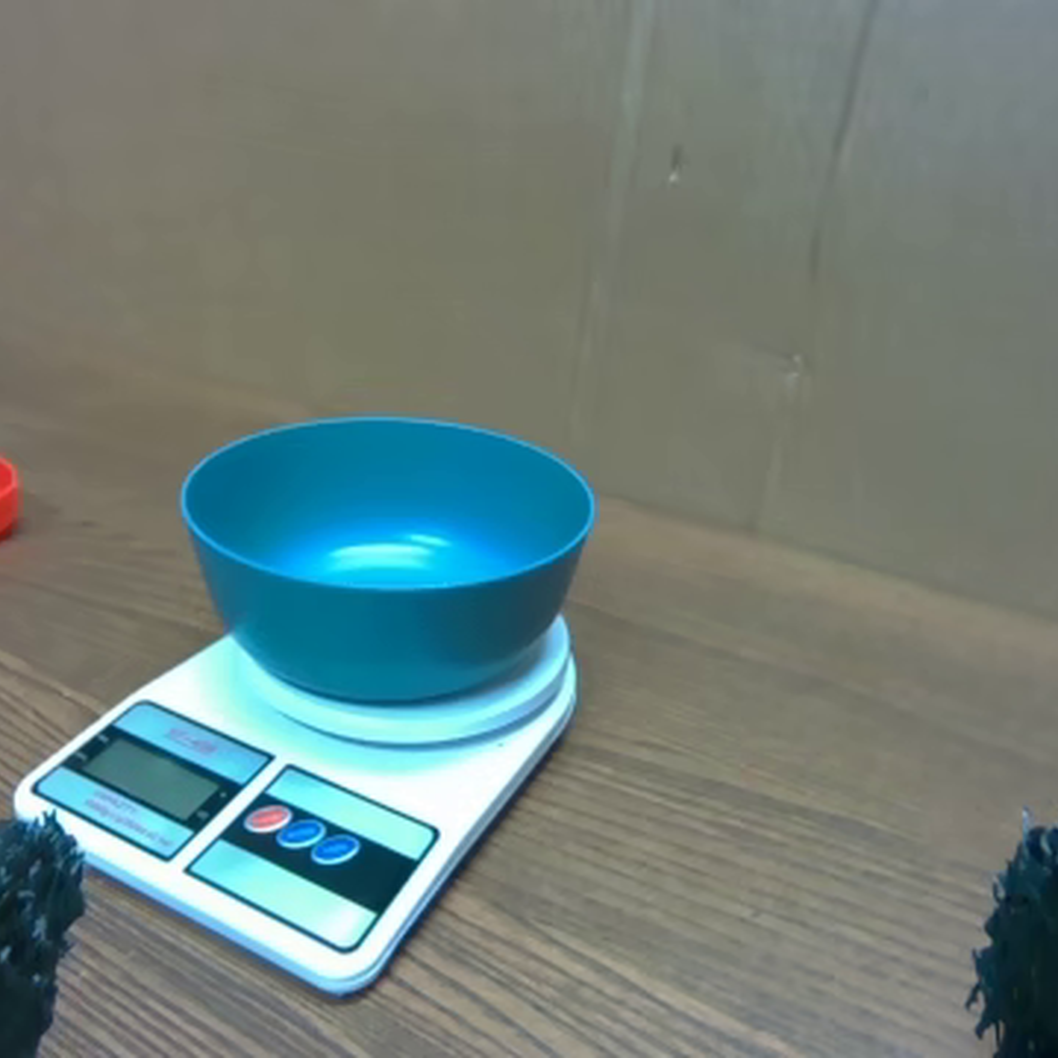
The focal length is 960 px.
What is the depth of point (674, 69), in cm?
57.9
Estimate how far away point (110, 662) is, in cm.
43.9
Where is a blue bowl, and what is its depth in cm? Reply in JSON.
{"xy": [386, 530], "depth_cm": 47.2}
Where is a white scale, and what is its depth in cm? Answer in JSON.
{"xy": [274, 806], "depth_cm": 33.8}
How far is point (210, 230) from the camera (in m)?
0.79
